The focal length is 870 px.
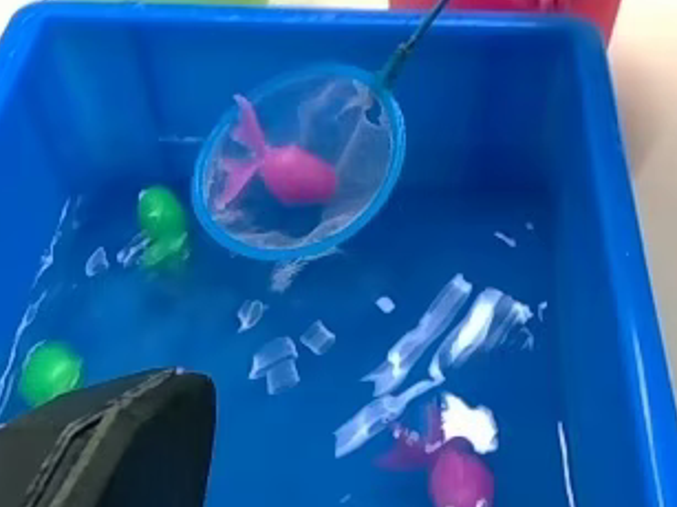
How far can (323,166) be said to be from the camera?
0.290 meters

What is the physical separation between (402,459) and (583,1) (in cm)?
18.1

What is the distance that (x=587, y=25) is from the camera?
0.288m

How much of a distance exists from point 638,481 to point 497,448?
0.070 m

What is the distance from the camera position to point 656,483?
173 millimetres

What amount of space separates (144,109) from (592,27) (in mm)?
154

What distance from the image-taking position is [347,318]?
28.3 centimetres

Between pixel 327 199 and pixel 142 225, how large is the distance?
0.066m

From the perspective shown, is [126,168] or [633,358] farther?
[126,168]

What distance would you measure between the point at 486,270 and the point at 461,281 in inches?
0.40

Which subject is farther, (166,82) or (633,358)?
(166,82)

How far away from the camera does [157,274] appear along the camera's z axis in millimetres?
304

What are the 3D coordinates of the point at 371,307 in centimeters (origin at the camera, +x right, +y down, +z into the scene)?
(1.1, 1.8, 28.5)

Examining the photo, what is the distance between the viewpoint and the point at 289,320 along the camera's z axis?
0.933 ft

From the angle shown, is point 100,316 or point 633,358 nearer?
point 633,358

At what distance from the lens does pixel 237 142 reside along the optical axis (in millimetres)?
298

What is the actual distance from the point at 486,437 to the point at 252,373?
7.5 centimetres

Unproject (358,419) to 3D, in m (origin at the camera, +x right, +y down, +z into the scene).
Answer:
(0.006, 0.049, 0.258)

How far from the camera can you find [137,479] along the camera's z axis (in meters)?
0.075

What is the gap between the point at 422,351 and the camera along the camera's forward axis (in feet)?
0.892

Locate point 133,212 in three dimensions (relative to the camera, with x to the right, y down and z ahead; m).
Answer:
(-0.071, -0.013, 0.324)
